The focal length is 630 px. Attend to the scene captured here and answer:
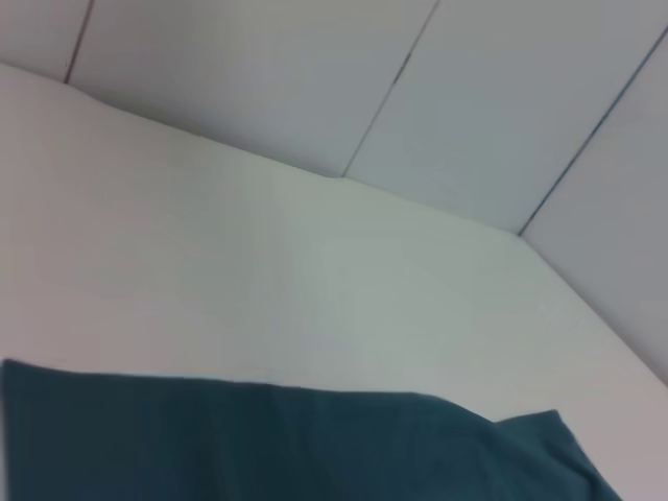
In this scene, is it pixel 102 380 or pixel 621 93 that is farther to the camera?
pixel 621 93

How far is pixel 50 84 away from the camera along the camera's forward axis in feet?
2.341

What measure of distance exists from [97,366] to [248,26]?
0.479 m

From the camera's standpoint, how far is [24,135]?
603 mm

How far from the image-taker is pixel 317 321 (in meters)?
0.578

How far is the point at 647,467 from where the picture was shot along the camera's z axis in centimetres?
65.8

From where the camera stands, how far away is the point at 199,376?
1.458 ft

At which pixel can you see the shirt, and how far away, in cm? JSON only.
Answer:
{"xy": [293, 444], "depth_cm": 43.2}

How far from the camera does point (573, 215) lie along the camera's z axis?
1057 mm

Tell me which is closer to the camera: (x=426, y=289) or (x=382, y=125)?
(x=426, y=289)

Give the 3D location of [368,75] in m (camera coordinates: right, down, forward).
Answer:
(0.055, -0.235, 0.832)

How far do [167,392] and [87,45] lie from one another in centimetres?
45.6

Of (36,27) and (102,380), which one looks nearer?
(102,380)

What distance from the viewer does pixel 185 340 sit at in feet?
1.540

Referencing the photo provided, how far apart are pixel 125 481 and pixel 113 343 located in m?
0.110

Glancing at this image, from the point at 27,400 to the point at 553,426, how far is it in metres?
0.457

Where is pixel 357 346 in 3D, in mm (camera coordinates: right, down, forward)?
(28, 82, 577)

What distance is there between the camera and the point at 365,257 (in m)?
0.745
